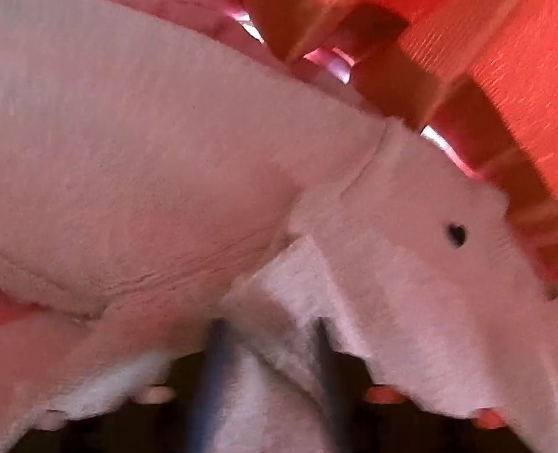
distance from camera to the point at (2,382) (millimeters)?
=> Around 80 mm.
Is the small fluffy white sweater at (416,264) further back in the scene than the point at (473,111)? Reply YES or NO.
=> NO
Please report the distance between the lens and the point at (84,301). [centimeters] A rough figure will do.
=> It's about 11 cm away.
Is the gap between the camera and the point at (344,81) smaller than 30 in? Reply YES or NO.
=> YES
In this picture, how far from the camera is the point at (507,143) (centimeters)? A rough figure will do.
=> Maybe 25 cm.
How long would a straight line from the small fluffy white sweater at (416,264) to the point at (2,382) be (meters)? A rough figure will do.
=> Just about 0.20 m.
